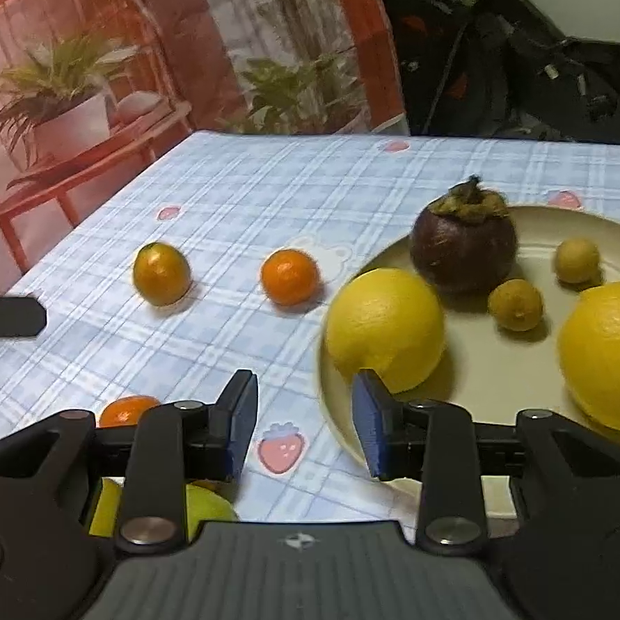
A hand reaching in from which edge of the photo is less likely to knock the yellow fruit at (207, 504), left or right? right
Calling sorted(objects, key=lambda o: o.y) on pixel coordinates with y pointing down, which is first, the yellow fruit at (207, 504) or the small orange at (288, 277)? the small orange
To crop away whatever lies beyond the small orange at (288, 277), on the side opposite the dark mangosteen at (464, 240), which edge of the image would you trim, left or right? left
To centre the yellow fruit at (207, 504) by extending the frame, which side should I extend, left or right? left
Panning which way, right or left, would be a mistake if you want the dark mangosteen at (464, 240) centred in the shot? left
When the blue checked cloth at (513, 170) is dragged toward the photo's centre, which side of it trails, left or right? right
